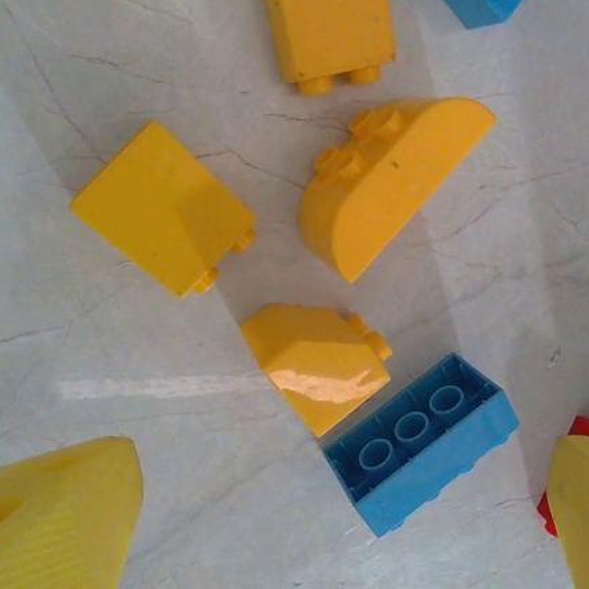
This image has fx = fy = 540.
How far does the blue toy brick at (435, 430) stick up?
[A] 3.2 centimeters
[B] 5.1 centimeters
[A]
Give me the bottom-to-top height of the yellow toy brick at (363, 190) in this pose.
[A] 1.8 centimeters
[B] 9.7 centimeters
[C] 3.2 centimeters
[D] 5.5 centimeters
[C]
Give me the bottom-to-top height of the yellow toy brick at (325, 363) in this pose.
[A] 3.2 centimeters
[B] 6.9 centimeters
[A]
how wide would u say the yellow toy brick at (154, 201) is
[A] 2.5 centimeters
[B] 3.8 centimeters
[B]
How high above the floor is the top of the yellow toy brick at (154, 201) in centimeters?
1.6 centimeters
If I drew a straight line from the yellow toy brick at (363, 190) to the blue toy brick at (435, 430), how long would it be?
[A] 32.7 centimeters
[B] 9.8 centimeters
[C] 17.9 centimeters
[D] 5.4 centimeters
[B]
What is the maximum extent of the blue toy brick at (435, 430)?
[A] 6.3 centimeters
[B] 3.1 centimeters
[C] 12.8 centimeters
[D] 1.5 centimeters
[A]
